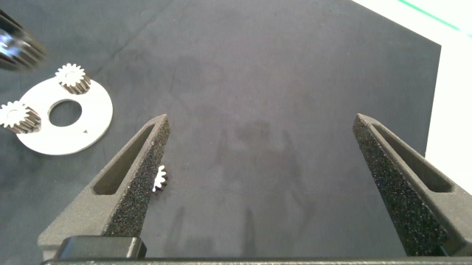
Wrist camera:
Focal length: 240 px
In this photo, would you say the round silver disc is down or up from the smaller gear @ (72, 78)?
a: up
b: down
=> b
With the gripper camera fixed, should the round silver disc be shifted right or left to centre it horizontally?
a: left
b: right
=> b
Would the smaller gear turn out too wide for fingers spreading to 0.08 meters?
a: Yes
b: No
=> b
